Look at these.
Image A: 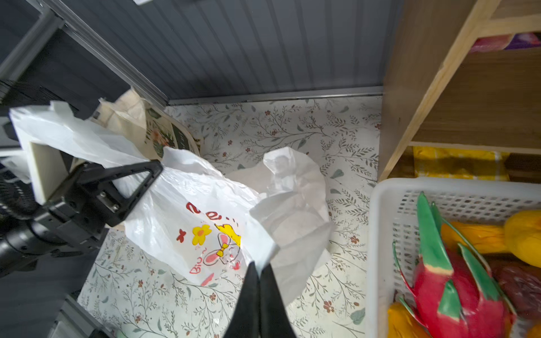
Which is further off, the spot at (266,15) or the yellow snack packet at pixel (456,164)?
spot at (266,15)
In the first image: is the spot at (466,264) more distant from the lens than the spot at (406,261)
No.
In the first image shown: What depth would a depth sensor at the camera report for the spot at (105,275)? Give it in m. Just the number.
0.598
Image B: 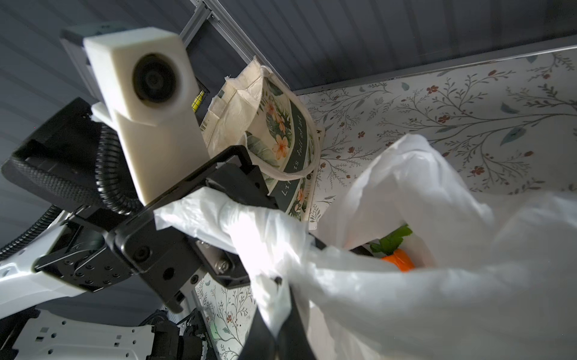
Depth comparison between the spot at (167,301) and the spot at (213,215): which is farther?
spot at (167,301)
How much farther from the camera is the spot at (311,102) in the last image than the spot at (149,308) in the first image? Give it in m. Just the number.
0.166
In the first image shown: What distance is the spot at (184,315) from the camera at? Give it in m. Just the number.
0.454
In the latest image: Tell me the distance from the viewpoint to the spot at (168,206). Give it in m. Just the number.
0.107
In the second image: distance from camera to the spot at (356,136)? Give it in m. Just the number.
0.468
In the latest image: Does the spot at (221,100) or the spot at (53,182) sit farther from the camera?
spot at (221,100)
